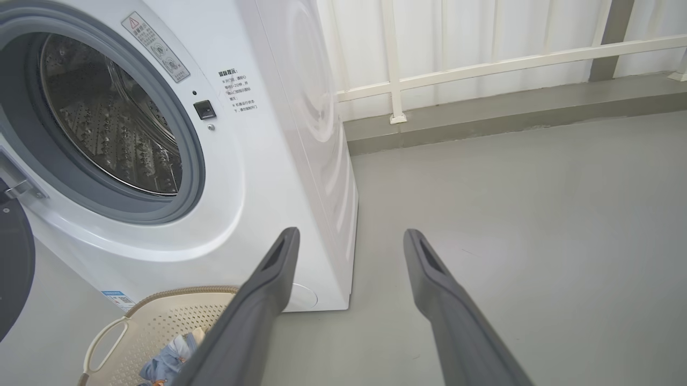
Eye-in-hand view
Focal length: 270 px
Operator: Can you tell me whether the point at (x=622, y=188) or the white railing at pixel (x=483, y=68) is closer to the camera?
Robot: the point at (x=622, y=188)
Operator: Less than 6 inches from the camera: is that where the point at (x=253, y=130) is?
Robot: no
Operator: Is the separation between the point at (x=558, y=14) and the camera under 20 inches?
Robot: no
Operator: What distance separates the point at (x=318, y=253) from the camera?
Robot: around 17.5 inches
Operator: Which has more distance from the camera: the point at (x=201, y=192) or the point at (x=335, y=350)?
Robot: the point at (x=335, y=350)
